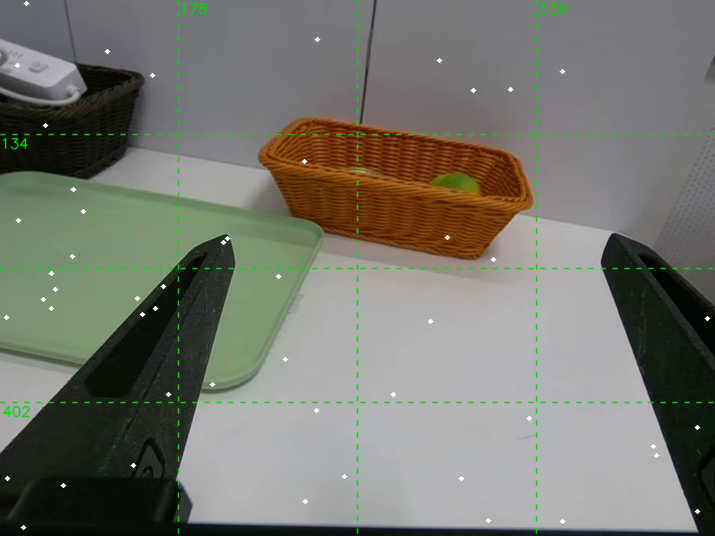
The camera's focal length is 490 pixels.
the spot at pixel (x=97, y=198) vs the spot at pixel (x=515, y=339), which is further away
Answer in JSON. {"answer": "spot at pixel (x=97, y=198)"}
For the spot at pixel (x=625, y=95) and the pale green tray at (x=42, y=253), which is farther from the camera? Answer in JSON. {"answer": "spot at pixel (x=625, y=95)"}
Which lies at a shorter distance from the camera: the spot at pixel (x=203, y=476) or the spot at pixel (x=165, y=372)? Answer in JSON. {"answer": "spot at pixel (x=165, y=372)"}
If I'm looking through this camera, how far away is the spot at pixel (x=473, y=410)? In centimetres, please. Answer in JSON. {"answer_cm": 35.4}
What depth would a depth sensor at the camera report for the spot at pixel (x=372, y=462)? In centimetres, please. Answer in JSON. {"answer_cm": 30.4}
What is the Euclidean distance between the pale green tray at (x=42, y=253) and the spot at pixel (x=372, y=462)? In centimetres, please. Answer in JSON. {"answer_cm": 36.9}
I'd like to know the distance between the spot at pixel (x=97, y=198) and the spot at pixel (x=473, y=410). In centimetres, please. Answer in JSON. {"answer_cm": 48.8}
